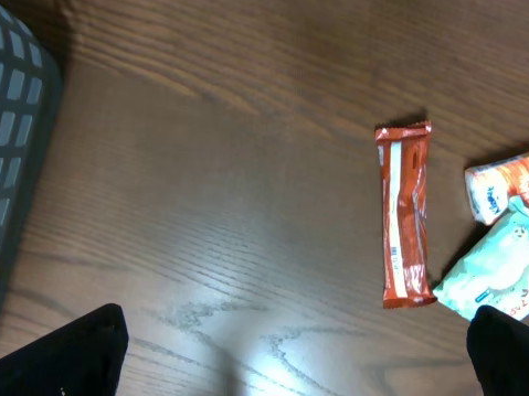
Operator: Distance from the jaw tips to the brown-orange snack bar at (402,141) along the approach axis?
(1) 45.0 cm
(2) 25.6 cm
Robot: (2) 25.6 cm
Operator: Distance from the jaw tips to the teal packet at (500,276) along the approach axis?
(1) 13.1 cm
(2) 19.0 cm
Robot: (2) 19.0 cm
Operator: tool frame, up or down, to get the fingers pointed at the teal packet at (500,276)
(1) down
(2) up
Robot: (1) down
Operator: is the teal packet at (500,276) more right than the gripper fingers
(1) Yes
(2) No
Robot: (1) Yes
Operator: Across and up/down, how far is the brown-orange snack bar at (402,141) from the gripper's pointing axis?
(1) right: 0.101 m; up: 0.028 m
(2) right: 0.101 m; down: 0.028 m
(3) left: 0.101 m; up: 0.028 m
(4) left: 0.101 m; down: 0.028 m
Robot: (2) right: 0.101 m; down: 0.028 m
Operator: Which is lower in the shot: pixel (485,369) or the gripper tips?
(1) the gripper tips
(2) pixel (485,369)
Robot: (2) pixel (485,369)
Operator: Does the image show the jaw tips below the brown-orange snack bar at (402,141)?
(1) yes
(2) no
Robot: (1) yes
